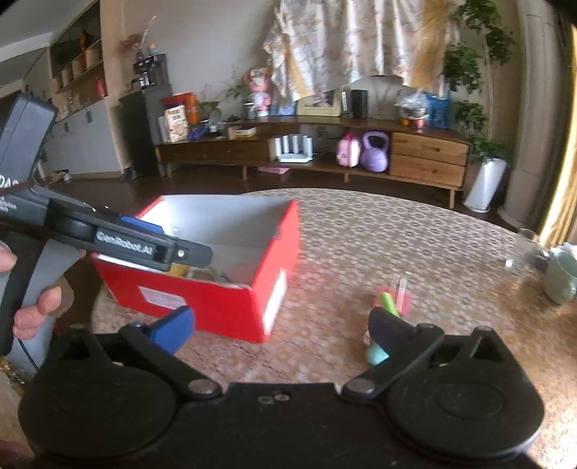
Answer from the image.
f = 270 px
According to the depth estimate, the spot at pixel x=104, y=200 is 7.0 feet from the camera.
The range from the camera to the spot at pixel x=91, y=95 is 7.3 feet.
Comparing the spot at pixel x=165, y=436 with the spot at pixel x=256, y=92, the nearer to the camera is the spot at pixel x=165, y=436.
